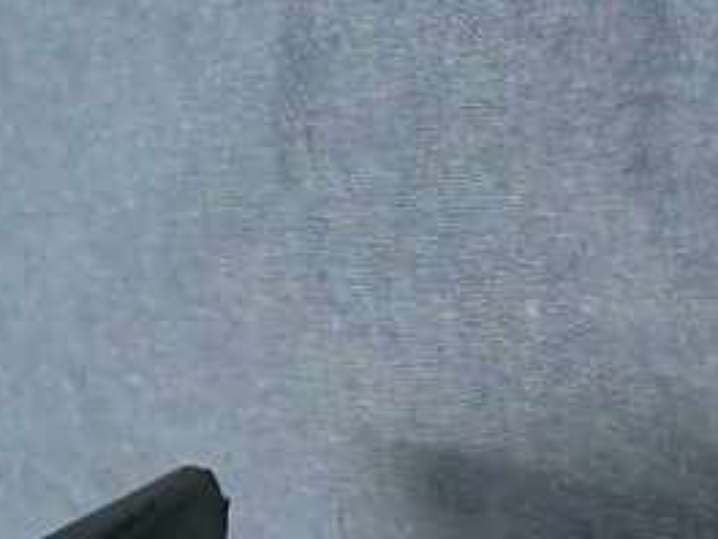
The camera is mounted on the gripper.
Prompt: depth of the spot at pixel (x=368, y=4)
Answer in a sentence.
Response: The distance from the camera to the spot at pixel (x=368, y=4) is 16.2 cm.

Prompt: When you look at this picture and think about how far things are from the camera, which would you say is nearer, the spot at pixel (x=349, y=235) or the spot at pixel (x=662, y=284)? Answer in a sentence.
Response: Between the spot at pixel (x=349, y=235) and the spot at pixel (x=662, y=284), the one closer to the camera is the spot at pixel (x=662, y=284).

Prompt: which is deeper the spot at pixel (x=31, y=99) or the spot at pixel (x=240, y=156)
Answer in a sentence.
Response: Comparing how far the spot at pixel (x=31, y=99) and the spot at pixel (x=240, y=156) are from the camera, the farther is the spot at pixel (x=31, y=99).

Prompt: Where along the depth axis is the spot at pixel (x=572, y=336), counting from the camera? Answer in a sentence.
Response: The distance between the lens and the spot at pixel (x=572, y=336) is 15.1 cm.

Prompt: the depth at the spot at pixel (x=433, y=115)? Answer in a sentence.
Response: The spot at pixel (x=433, y=115) lies at roughly 15.9 cm from the camera.

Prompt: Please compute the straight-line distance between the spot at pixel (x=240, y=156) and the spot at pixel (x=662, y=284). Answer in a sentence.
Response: Taking depth into account, the spot at pixel (x=240, y=156) and the spot at pixel (x=662, y=284) are 7.7 cm apart.

